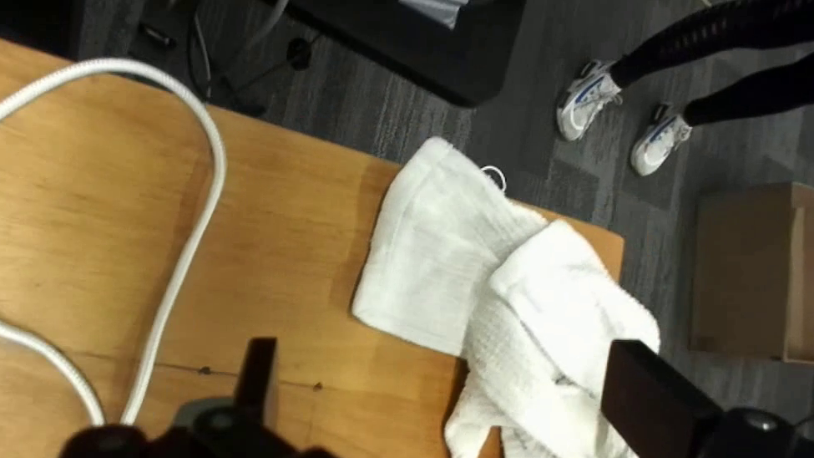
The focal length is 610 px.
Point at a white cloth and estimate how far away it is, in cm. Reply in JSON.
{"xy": [487, 285], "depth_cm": 38.8}
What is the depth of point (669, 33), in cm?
148.9
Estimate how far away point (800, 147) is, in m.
2.152
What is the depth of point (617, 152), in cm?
178.6
